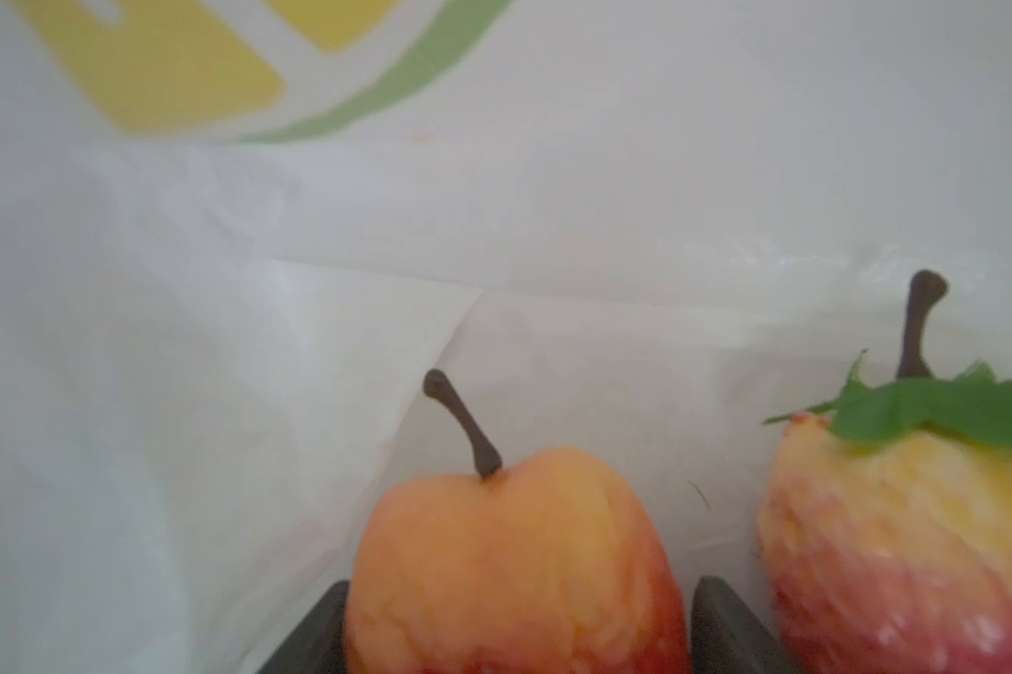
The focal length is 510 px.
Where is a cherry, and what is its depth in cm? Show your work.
Location: (512, 538)
Edges: (353, 563), (669, 563)
Apparent span = 669 - 353 = 316 px
Actual span: about 5.0 cm
Depth = focal length * actual span / apparent span = 510 * 5.0 / 316 = 8.1 cm
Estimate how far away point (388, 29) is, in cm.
18.7
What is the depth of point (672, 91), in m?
0.149
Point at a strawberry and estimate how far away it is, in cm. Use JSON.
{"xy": [999, 556], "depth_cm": 6.1}
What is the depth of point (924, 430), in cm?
7.2
